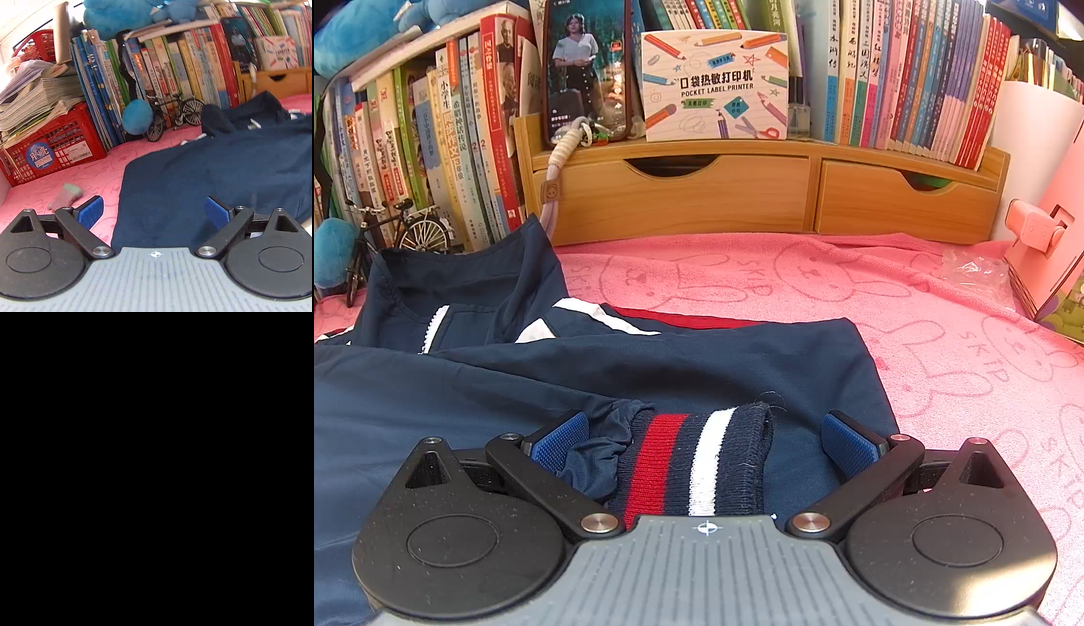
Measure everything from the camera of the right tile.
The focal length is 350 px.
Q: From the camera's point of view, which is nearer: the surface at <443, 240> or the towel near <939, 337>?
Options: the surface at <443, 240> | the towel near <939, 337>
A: the towel near <939, 337>
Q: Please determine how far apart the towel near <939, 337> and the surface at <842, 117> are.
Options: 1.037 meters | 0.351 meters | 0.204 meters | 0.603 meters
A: 0.204 meters
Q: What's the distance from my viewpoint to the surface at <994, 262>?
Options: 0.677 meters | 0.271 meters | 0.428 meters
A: 0.271 meters
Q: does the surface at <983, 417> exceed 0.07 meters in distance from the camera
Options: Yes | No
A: Yes
